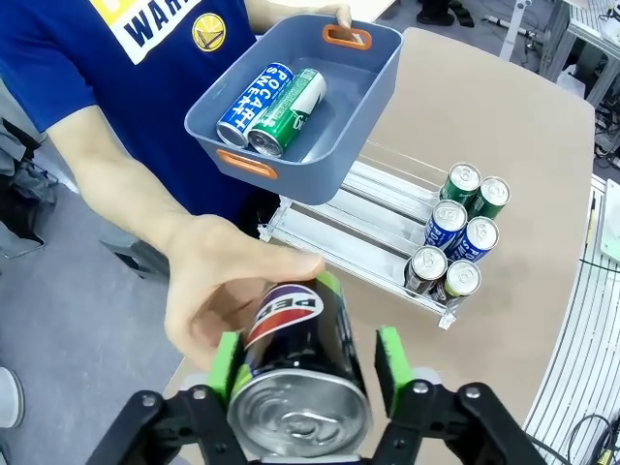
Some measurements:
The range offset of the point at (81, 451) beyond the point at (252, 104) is 850 millimeters.
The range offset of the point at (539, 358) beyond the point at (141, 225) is 215 millimeters.
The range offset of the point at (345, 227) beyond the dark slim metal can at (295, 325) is 511 millimeters.
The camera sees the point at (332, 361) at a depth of 117 millimeters.
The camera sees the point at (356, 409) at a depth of 111 millimeters.
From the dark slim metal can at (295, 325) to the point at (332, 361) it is 25 millimeters.
